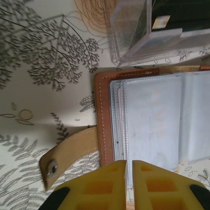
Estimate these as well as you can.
Query: The card holder @ 104,127 - right of the hand or not?
Result: No.
Query: Distance from the jaw tips to the card holder @ 104,127 along the approach axis? No need to be exact.
Result: ~0.04m.
